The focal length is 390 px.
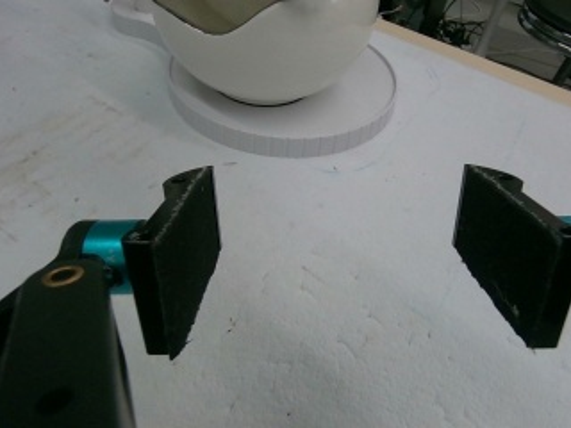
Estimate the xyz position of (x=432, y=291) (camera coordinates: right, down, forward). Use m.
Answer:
(0.072, 0.038, 0.186)

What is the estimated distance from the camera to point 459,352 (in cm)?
16.7

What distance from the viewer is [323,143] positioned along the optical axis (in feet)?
0.787

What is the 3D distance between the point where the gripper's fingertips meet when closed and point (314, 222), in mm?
98

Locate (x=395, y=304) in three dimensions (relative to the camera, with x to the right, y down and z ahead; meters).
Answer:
(0.052, 0.043, 0.180)

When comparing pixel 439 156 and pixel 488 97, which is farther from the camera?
pixel 488 97

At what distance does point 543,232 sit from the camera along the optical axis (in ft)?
0.245

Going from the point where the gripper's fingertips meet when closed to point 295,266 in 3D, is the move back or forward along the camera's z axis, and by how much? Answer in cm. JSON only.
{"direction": "forward", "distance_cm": 7.9}

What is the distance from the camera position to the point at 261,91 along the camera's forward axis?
0.224 metres

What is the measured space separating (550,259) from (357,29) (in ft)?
0.568

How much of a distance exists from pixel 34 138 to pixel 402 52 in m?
0.291

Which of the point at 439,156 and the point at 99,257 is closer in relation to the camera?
the point at 99,257

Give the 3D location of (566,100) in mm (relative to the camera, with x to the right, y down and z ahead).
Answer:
(239, -97, 315)

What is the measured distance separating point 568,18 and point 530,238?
94.5 centimetres

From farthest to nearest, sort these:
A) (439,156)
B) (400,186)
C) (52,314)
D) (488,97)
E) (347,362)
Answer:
(488,97), (439,156), (400,186), (347,362), (52,314)

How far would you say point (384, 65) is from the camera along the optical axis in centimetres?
30.1

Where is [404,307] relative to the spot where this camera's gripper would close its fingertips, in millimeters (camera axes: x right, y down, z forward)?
(41, 38, 67)

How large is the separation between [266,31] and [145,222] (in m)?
0.136

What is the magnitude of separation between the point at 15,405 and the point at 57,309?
0.018 metres

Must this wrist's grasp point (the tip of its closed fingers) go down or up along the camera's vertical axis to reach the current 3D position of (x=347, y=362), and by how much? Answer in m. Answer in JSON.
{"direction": "down", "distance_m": 0.056}

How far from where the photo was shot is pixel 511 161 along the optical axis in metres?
0.254

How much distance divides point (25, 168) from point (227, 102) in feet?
0.395

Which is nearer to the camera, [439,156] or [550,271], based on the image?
[550,271]

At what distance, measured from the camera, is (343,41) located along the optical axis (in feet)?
0.678

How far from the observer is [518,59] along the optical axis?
1.749 metres

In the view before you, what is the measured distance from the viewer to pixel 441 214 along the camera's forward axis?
0.218m

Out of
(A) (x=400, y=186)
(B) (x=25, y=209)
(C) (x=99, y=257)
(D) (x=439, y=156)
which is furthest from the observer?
(D) (x=439, y=156)
